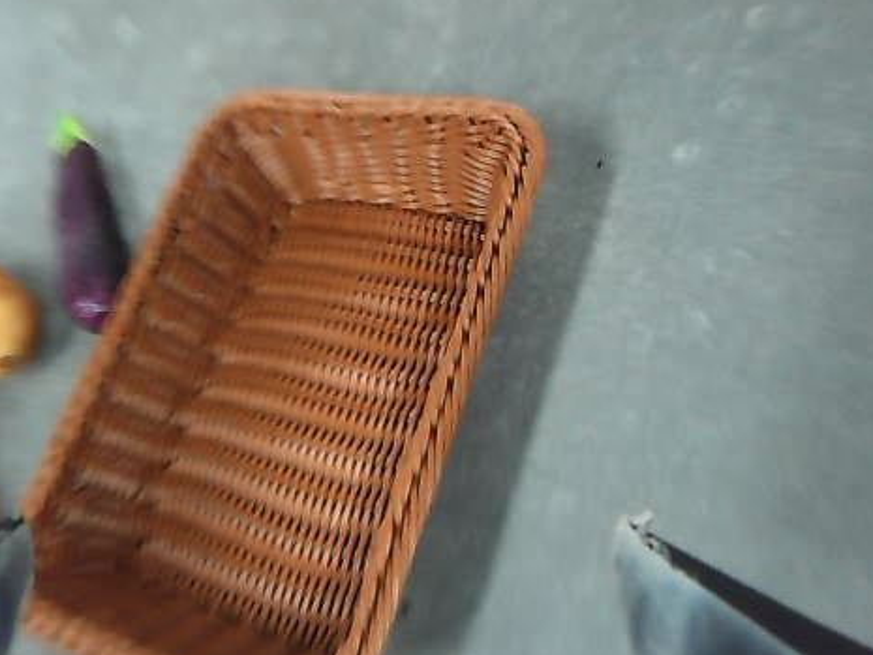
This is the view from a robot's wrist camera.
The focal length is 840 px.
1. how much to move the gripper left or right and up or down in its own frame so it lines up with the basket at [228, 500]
5.6cm left, 13.6cm down
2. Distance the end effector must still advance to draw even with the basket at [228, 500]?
25.3cm
